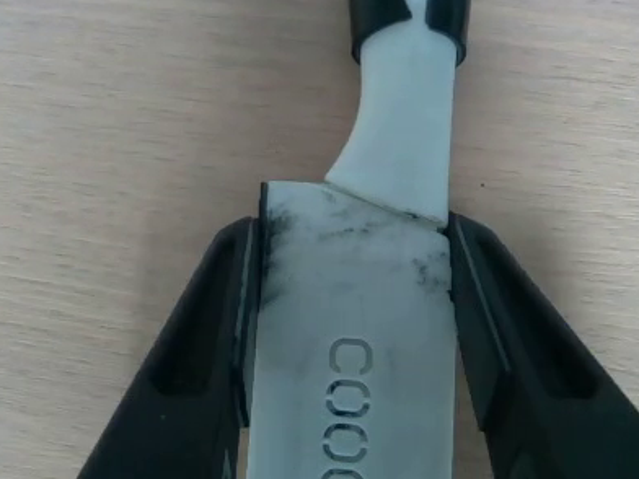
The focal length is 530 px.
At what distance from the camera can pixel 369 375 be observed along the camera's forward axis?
0.125m

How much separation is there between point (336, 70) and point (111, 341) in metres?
0.102

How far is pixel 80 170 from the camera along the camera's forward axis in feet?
0.514

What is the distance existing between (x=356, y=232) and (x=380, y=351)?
0.030 m

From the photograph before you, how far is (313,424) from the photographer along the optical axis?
12.2 cm

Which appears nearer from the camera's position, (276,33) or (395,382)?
(395,382)

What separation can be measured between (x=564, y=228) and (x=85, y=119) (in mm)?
143

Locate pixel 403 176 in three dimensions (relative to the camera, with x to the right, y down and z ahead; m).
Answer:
(0.022, -0.016, 0.139)

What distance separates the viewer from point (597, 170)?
153mm

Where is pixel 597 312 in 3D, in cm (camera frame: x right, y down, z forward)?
(7.4, 1.9, 14.3)

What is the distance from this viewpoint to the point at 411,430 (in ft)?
0.388

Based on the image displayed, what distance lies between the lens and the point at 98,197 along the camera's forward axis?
6.07 inches

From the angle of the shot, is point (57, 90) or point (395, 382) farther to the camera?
point (57, 90)

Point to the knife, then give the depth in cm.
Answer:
(356, 333), 12.8 cm

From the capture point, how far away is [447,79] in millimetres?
146

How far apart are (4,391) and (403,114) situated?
0.129 m

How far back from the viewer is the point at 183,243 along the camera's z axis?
150mm
